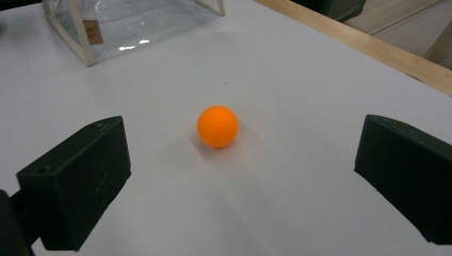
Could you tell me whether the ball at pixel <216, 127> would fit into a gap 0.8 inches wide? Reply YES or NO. NO.
